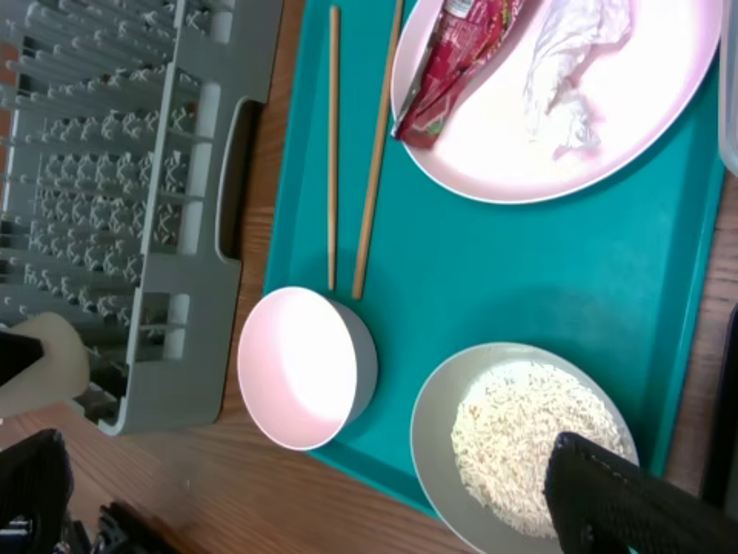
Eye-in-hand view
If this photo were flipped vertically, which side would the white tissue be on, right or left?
right
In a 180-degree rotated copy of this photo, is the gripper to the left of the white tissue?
no
